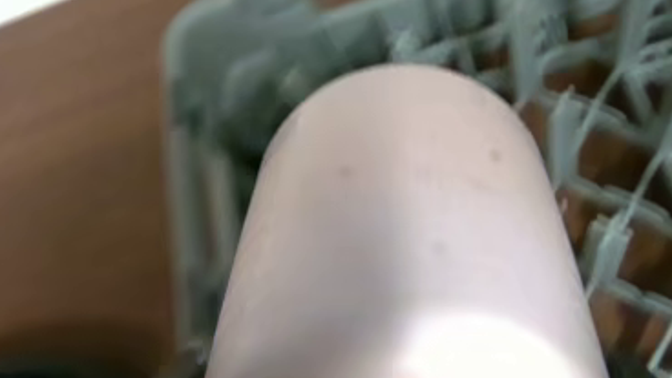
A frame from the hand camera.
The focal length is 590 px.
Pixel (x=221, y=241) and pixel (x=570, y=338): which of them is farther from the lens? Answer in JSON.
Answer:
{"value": "pixel (x=221, y=241)"}
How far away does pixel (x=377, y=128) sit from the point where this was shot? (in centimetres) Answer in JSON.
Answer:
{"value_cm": 10.4}
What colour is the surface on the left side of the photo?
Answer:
Brown
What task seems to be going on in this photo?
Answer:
A smooth, rounded object seems to be being moved into or out of an openwork rack.
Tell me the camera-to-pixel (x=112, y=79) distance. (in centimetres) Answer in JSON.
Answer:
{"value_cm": 44.9}
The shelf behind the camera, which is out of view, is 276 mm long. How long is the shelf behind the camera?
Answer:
276 mm
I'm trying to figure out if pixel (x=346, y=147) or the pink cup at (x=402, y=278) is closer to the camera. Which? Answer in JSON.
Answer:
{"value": "pink cup at (x=402, y=278)"}
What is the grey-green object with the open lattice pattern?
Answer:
It looks like a plastic rack or basket with an openwork grid.
